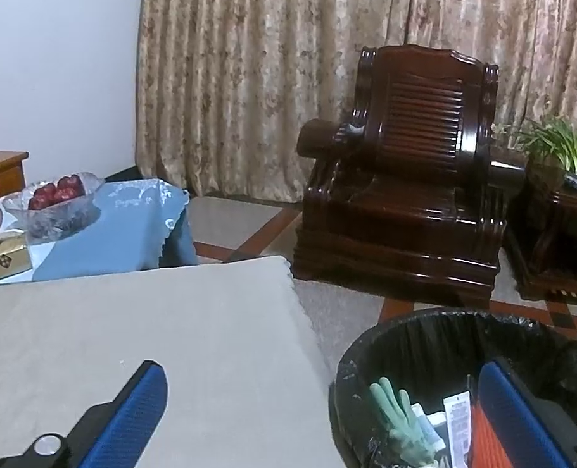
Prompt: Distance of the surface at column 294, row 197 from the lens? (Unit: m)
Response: roughly 2.38 m

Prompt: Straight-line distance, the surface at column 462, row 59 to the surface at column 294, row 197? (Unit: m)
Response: roughly 1.27 m

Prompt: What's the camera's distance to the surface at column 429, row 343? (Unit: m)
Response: roughly 0.49 m

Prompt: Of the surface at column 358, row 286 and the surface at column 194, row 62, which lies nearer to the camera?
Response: the surface at column 358, row 286

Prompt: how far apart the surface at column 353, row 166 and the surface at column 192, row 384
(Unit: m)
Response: roughly 1.49 m

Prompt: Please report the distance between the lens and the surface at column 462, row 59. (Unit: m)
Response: roughly 1.62 m

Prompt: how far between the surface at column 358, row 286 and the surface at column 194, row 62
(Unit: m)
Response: roughly 1.70 m

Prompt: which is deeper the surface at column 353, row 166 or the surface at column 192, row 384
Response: the surface at column 353, row 166

